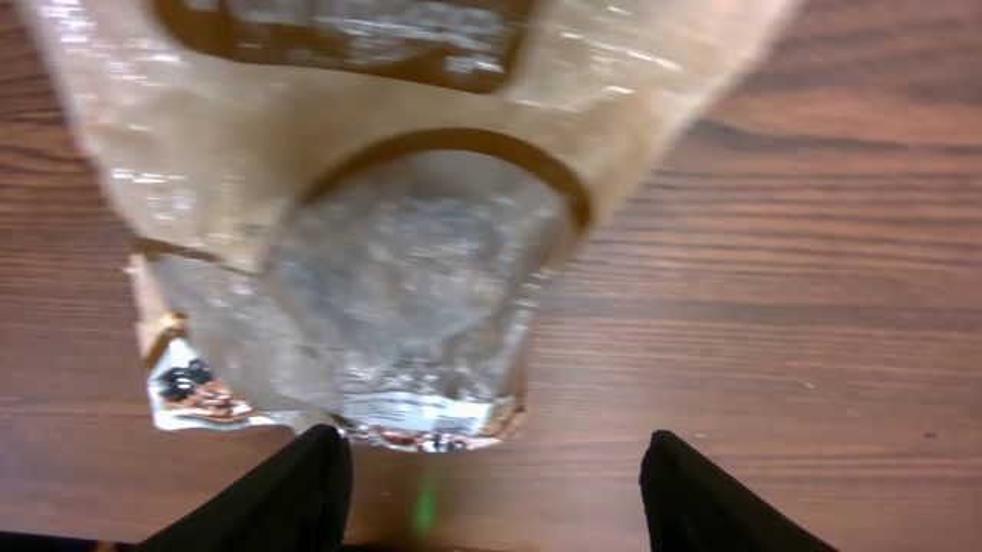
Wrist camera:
**Question:** Judging by the photo, are the gripper fingertips left of the packet or right of it?
**Answer:** right

**Question:** On the screen, to get to the small printed label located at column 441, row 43, which vertical direction does the packet need to take?
**Answer:** up

